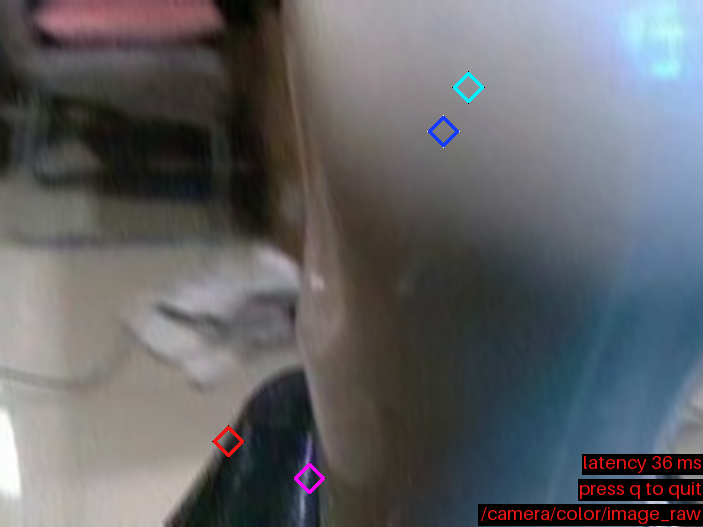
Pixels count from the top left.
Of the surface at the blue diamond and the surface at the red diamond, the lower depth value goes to the surface at the blue diamond.
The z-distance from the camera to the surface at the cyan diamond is 5.2 cm.
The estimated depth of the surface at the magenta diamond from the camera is 6.3 cm.
